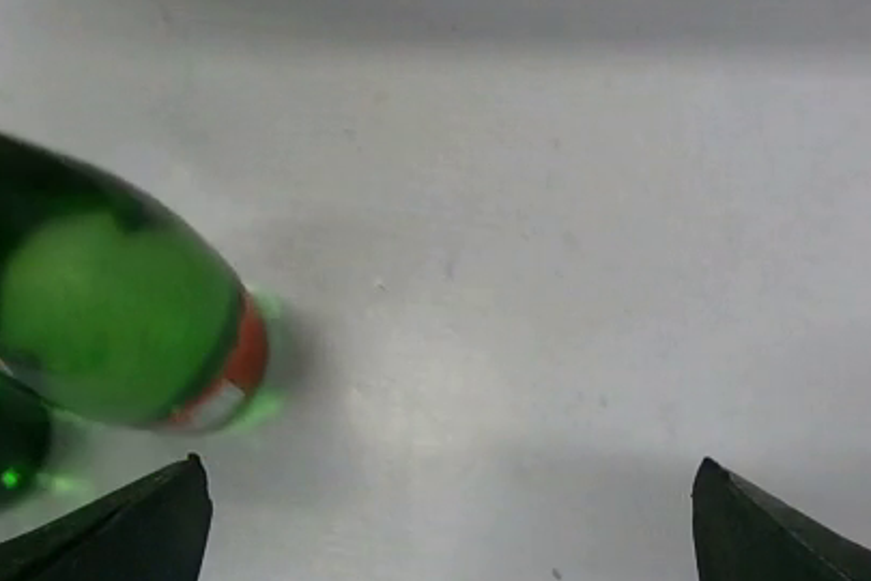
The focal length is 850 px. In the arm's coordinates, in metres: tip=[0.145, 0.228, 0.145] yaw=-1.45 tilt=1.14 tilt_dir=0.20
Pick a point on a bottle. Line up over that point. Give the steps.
Bottle: pixel (104, 302)
Going straight down, the gripper lands at: (532, 545)
Error right in the image ≈ -0.096 m
Error up in the image ≈ 0.053 m
Image right, in the arm's axes = (cos(yaw), sin(yaw)) = (cos(-1.45), sin(-1.45)) = (0.121, -0.993)
Image up, in the arm's axes = (-sin(yaw), cos(yaw)) = (0.993, 0.121)
Move = error right · image right + error up · image up = -0.096 · (0.121, -0.993) + 0.053 · (0.993, 0.121) = (0.041, 0.102) m
Goal = tip + move = (0.145, 0.228) + (0.041, 0.102) = (0.186, 0.330) m
Distance to move = √(0.041² + 0.102²) = 0.110 m
Lined up before the move (within 0.02 m)? 0.110 ≥ 0.02, so no
